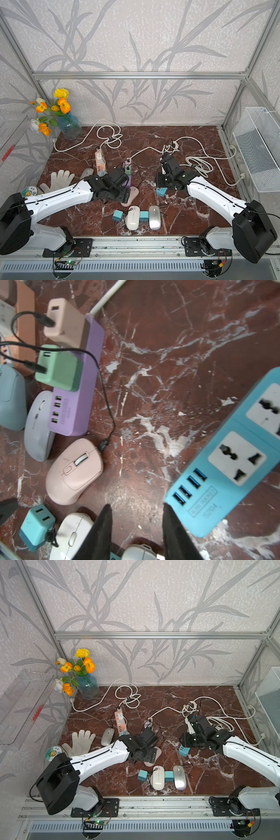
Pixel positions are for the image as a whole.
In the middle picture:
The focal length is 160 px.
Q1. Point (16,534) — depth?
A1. 0.285 meters

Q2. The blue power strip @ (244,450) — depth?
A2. 0.143 meters

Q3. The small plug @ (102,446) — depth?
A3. 0.224 meters

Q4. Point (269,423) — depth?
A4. 0.138 meters

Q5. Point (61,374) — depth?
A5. 0.182 meters

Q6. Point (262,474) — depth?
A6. 0.137 meters

